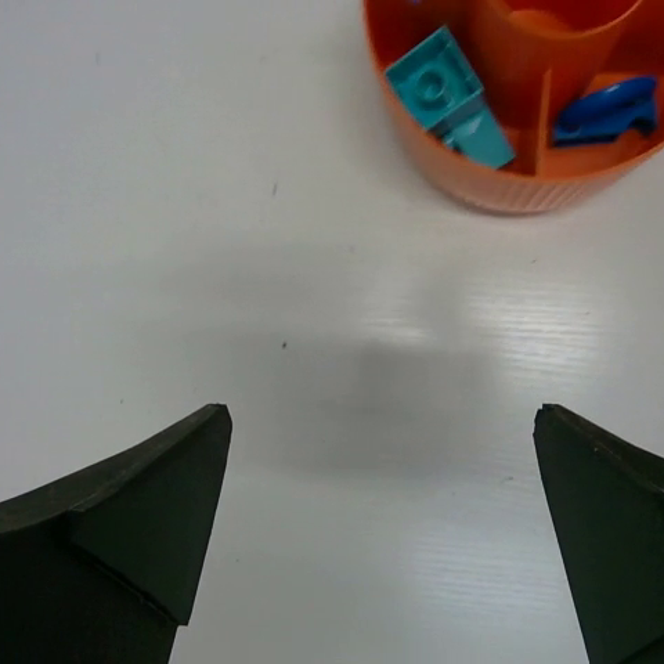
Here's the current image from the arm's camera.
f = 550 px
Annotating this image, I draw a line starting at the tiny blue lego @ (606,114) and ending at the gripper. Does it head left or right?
left
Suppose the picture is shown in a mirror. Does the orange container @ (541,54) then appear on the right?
no
